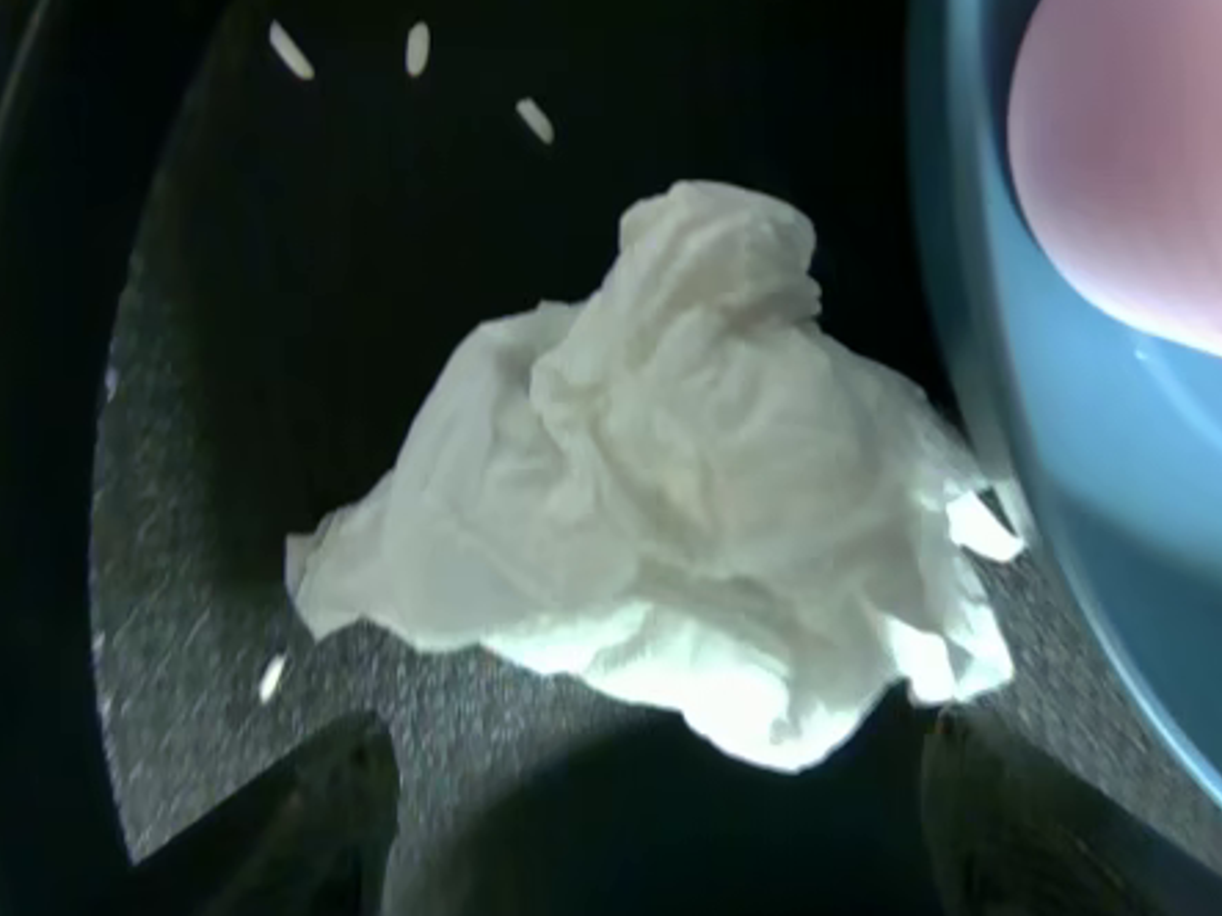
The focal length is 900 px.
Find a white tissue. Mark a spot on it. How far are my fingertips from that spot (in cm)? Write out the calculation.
Where the fingertips would meet: pixel (653, 755), depth ≈ 9.5 cm
White tissue: pixel (652, 520), depth ≈ 9.9 cm
Ahead = object depth − fingertip depth = 9.9 − 9.5 = 0.4 cm
Right of the fingertips ≈ 0.0 cm
Down from the fingertips ≈ -2.5 cm
Distance = √(ahead² + right² + down²) = √(0.4² + 0.0² + (-2.5)²) = 2.5 cm
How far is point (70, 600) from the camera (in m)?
0.110
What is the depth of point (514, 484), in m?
0.100
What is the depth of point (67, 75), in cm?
9.1
